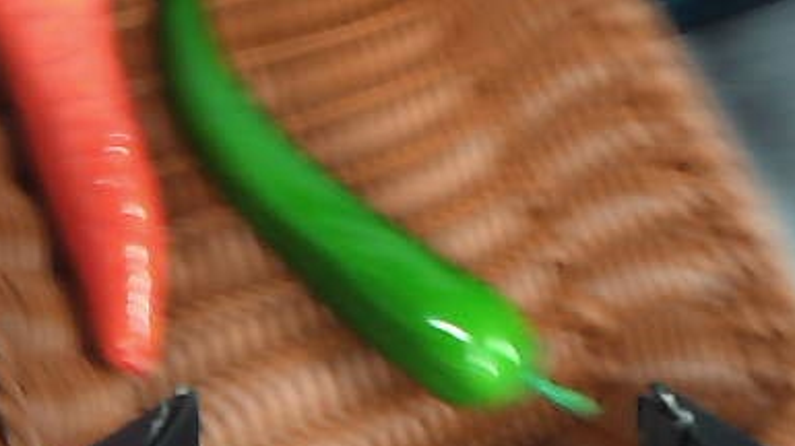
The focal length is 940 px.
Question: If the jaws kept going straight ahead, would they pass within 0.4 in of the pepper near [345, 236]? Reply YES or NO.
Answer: NO

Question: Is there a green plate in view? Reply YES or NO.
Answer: NO

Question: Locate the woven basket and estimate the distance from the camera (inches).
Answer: [612, 147], 10.3 in

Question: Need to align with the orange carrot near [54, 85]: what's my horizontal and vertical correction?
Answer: Left: 3.6 in / up: 0.9 in

